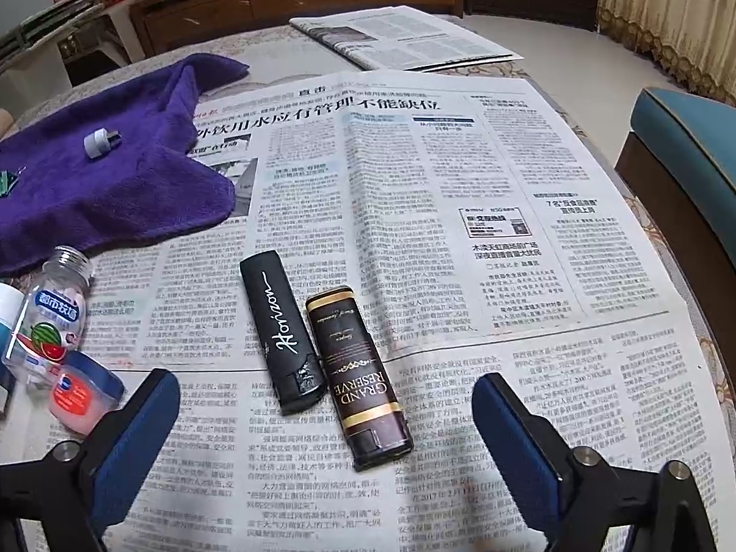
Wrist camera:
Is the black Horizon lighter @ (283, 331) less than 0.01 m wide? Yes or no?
no
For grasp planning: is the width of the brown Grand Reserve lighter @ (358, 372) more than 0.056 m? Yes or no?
no
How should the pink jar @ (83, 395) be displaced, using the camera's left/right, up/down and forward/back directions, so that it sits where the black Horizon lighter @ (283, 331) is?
right by 0.093 m, then up by 0.032 m, then forward by 0.018 m
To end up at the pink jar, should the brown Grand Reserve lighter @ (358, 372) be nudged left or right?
left
